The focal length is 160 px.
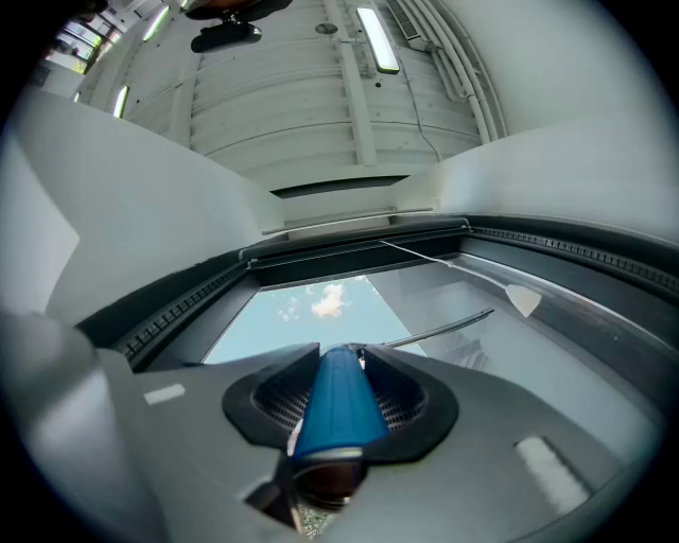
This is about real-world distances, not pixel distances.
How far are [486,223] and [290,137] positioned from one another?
1.560m

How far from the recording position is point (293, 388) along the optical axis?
3.03 inches

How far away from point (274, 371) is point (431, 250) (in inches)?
19.11

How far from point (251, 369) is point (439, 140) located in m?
2.160

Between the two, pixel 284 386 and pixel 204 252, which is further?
pixel 204 252

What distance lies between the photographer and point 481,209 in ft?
1.372

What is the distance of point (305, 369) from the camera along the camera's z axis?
0.090 m

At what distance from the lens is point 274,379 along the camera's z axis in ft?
0.206

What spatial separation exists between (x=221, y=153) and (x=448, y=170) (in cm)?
178.9

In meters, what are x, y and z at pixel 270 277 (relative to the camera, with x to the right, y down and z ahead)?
(-0.193, 0.026, 0.406)

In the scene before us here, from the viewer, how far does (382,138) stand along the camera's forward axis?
1.238 metres

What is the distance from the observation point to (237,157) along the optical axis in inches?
44.67

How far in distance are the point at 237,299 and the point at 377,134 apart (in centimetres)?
169.3

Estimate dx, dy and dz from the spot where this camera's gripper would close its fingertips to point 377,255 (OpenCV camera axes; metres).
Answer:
(0.097, -0.085, 0.301)

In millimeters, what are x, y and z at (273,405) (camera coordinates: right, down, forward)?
(-34, 68, 61)

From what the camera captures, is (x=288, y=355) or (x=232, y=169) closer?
(x=288, y=355)

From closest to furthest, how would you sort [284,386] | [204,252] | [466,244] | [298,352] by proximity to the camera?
[284,386] < [298,352] < [204,252] < [466,244]

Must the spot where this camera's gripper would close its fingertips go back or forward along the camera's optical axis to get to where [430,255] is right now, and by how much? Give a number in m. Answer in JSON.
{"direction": "forward", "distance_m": 0.340}

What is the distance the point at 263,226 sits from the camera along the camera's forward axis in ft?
2.049

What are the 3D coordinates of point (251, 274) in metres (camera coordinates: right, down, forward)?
(-0.232, 0.017, 0.382)

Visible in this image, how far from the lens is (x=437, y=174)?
581 millimetres

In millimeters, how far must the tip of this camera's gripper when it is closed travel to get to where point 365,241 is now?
327

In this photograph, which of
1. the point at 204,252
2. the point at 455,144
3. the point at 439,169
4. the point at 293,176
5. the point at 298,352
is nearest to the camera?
the point at 298,352

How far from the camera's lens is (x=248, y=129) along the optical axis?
107.1 centimetres

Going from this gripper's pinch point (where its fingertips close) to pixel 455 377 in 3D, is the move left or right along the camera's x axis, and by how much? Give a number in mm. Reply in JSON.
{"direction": "right", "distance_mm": 57}

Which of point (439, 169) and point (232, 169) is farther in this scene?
point (232, 169)

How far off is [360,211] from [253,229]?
2.511 ft
